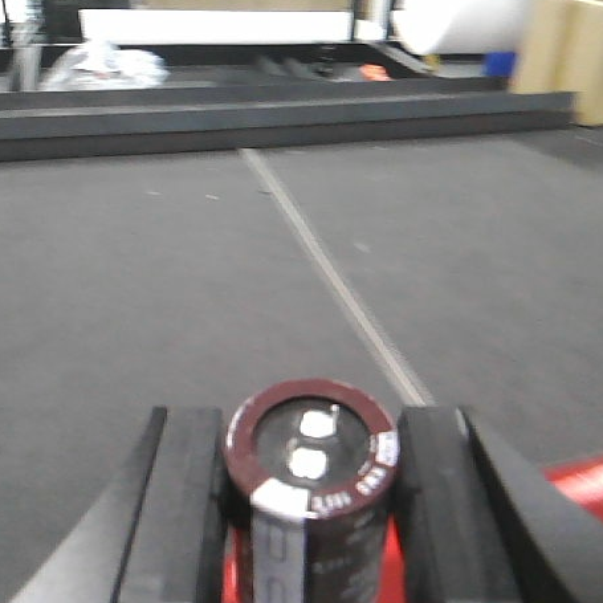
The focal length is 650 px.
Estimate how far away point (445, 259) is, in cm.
86.4
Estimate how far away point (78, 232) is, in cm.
86.4
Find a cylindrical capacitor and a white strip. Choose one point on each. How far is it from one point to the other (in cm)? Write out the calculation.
Cylindrical capacitor: pixel (313, 447), depth ≈ 11.0 cm
White strip: pixel (392, 363), depth ≈ 67.6 cm
Gap across the image ≈ 10.5 cm
Depth gap = 67.6 − 11.0 = 56.6 cm
Distance = √(gap across the image² + depth gap²) = √(10.5² + 56.6²) = 57.6 cm
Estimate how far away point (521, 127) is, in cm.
133.7
